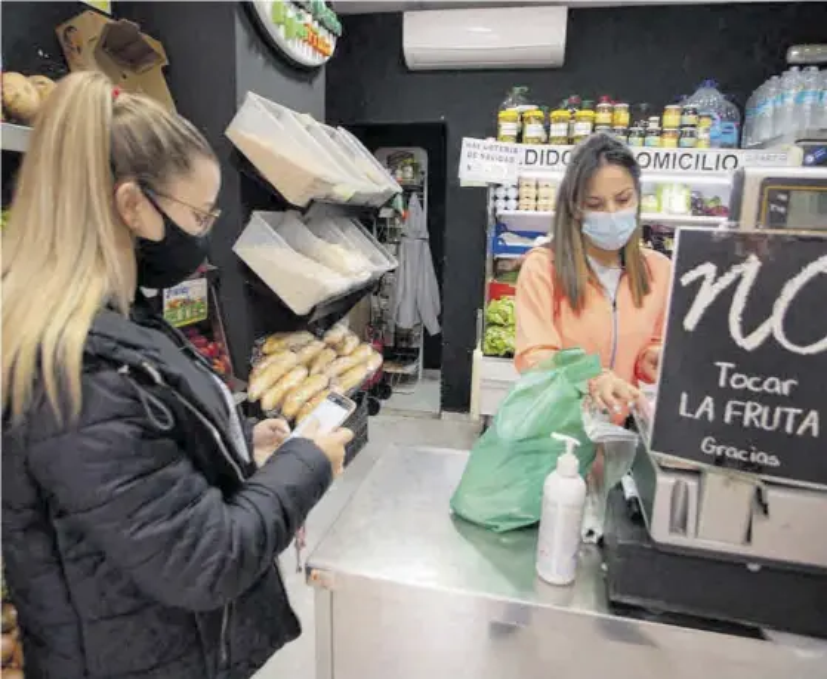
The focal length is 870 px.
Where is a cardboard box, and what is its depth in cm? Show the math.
Location: (117, 53)
Edges: (61, 24), (173, 102)
Span in the image = sqrt((173 - 61)^2 + (102 - 24)^2) = 136 px
Actual span ≈ 34.0 cm
Distance from the camera = focal length * actual span / span in the image = 870 * 34.0 / 136 = 217.5 cm
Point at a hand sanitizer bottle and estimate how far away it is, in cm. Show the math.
Location: (561, 518)
Edges: (555, 583), (570, 437)
Span in the image = sqrt((570 - 555)^2 + (583 - 437)^2) = 147 px
Actual span ≈ 21.8 cm
Distance from the camera = focal length * actual span / span in the image = 870 * 21.8 / 147 = 129.0 cm
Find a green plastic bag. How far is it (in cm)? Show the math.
Location: (527, 444)
Edges: (477, 524), (583, 352)
Span in the image = sqrt((583 - 477)^2 + (524 - 352)^2) = 202 px
Actual span ≈ 32.9 cm
Distance from the camera = focal length * actual span / span in the image = 870 * 32.9 / 202 = 141.7 cm
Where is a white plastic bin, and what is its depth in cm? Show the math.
Location: (287, 153)
Edges: (238, 110), (345, 201)
Span in the image = sqrt((345 - 238)^2 + (201 - 110)^2) = 140 px
Actual span ≈ 40.3 cm
Distance from the camera = focal length * actual span / span in the image = 870 * 40.3 / 140 = 250.4 cm
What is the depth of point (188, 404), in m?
1.191
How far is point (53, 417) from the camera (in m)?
1.104
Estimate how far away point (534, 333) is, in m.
1.718
